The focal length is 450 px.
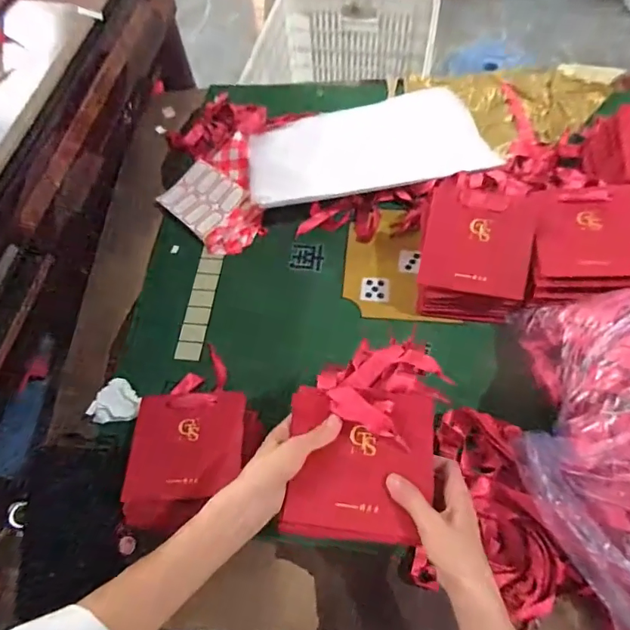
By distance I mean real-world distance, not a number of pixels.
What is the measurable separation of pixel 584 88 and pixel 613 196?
39.4 cm

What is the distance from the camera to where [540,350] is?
1.890 ft

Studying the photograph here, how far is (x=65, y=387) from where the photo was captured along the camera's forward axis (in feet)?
2.043

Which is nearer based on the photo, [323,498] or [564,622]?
[323,498]

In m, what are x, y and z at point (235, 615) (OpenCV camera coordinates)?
(-0.097, 0.364, 0.521)

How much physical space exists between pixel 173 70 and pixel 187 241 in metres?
0.401

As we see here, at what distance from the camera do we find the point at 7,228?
1.765 ft

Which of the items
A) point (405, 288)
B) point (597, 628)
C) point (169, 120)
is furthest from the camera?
point (169, 120)

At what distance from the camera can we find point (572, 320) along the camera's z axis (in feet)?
1.790

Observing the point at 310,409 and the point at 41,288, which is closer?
the point at 310,409

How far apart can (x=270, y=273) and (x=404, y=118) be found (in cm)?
39.6

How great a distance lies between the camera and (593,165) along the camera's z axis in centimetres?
74.8

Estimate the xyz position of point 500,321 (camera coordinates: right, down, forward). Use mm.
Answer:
(256, 11, 621)

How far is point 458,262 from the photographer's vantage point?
62.0 centimetres

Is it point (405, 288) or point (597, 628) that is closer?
point (597, 628)

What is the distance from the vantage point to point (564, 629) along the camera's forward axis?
477 millimetres

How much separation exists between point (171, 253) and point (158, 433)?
0.324m

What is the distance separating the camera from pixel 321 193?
74.7 cm

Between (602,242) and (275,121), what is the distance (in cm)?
60.9

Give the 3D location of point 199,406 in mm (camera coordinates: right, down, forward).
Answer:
(-152, 121, 586)

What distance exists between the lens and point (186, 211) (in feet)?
2.591

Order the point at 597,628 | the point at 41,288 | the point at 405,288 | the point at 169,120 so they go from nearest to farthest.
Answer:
the point at 597,628
the point at 41,288
the point at 405,288
the point at 169,120

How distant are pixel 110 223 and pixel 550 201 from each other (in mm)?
741
